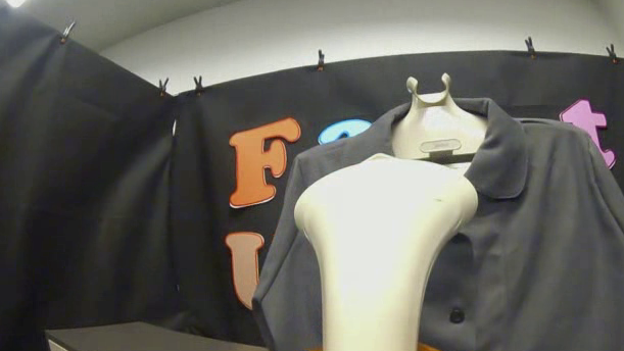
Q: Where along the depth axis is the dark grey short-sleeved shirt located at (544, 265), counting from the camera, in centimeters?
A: 27.8 centimeters, roughly.
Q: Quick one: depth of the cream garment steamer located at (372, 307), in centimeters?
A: Roughly 11.3 centimeters.
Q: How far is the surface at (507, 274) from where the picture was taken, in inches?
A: About 11.4 inches.
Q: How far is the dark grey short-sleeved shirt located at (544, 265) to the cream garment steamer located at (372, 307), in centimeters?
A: They're about 28.1 centimeters apart.
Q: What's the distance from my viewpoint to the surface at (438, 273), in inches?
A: 12.6 inches from the camera.
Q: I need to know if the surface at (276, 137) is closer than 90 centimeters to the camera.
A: no
